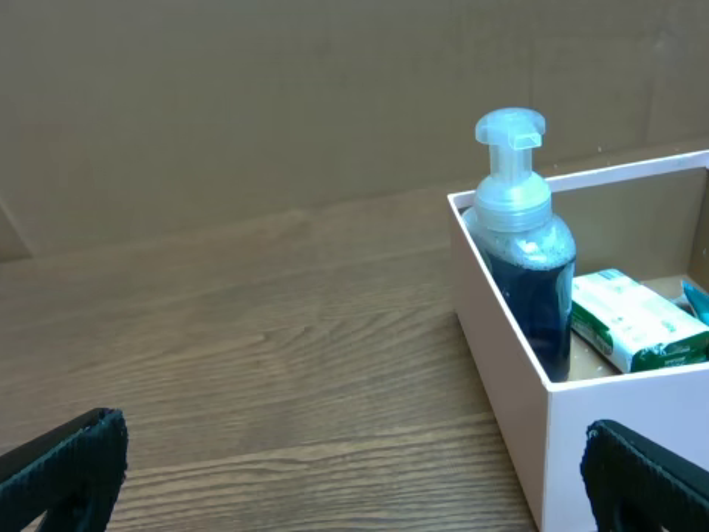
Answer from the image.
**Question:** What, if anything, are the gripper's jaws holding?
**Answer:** Nothing

**Question:** the depth at point x=564, y=77 in inches? Digits only.
**Answer:** 21.8

**Question:** Report the depth value at the bottle at x=523, y=235. I need it in inches. Digits only.
**Answer:** 10.3

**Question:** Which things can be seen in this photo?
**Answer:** A pump bottle of dark liquid, a green-and-white packet and a bluish item in an open white box, on a wood-grain surface with two dark gripper fingers in view.

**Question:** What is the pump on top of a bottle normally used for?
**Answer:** Dispensing the liquid inside

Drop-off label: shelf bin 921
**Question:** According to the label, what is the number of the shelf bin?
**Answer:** 921

